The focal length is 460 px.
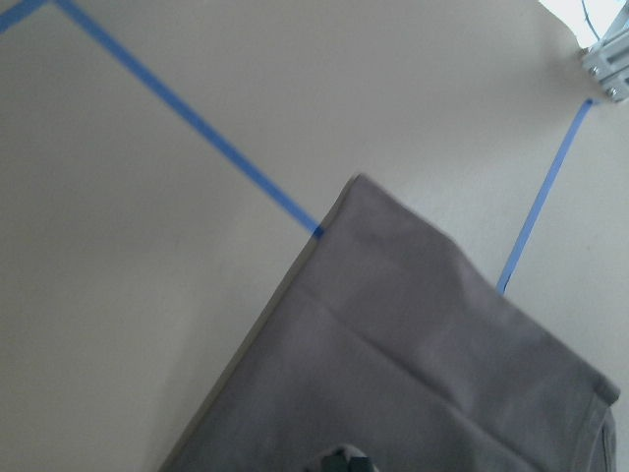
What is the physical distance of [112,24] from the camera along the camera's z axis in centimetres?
31.5

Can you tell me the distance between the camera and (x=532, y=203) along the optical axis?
17.38 inches

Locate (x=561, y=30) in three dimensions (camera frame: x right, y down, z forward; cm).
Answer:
(28.2, -23.8, 52.0)

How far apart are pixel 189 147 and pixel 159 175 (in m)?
0.03

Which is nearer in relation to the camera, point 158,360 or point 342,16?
point 158,360

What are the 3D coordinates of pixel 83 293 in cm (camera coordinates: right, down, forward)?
(-13.7, 3.2, 27.0)

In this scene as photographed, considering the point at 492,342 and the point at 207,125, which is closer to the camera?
the point at 207,125

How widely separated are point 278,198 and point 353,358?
0.419ft

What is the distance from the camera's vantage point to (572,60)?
1.691 ft

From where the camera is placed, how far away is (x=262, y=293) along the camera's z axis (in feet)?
1.03

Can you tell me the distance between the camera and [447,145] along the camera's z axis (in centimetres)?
41.4

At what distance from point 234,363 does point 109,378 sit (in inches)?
2.91

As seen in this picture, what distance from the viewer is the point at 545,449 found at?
37.8 centimetres

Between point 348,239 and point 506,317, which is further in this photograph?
point 506,317

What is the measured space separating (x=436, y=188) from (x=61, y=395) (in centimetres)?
31.4

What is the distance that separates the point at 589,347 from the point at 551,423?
88mm

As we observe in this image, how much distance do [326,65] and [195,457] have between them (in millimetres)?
307

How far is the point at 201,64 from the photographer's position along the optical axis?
0.34m

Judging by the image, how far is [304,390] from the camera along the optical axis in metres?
0.31

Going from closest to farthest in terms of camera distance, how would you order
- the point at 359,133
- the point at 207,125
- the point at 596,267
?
the point at 207,125, the point at 359,133, the point at 596,267

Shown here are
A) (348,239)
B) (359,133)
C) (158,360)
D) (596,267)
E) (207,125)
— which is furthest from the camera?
(596,267)

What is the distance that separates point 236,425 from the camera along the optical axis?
0.29m

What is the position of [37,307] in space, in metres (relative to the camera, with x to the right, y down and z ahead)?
(-0.158, 0.039, 0.260)
